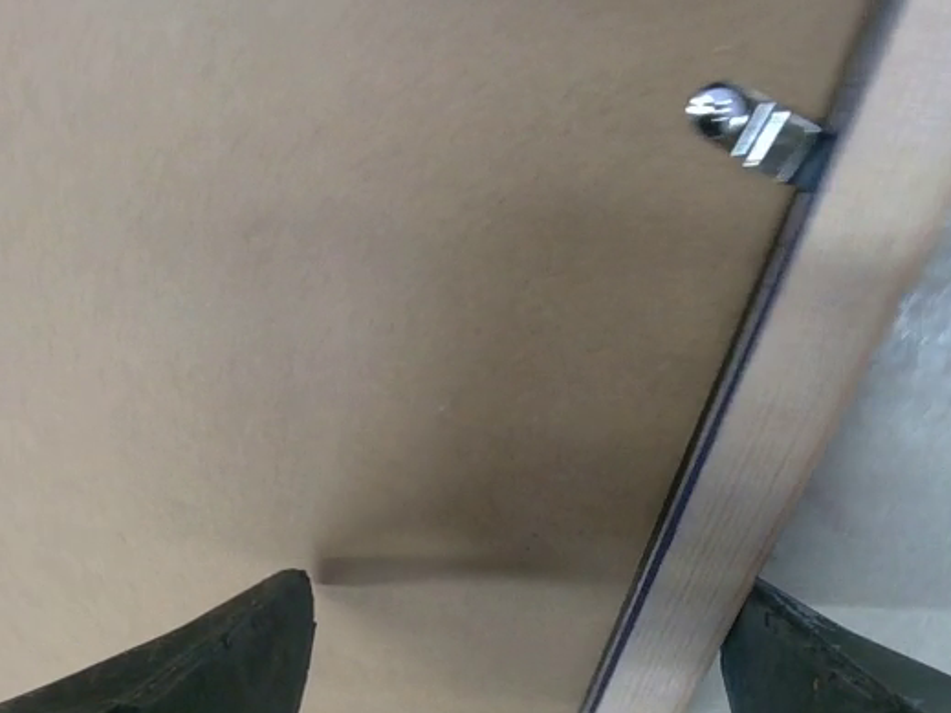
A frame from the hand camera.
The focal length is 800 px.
For the next grasp on the brown backing board at (x=950, y=54), shift left or shift right?
Answer:
right
In gripper-forward terms, how far away is the brown backing board at (x=950, y=54) from the tips? Roughly is fine.
Answer:
2cm
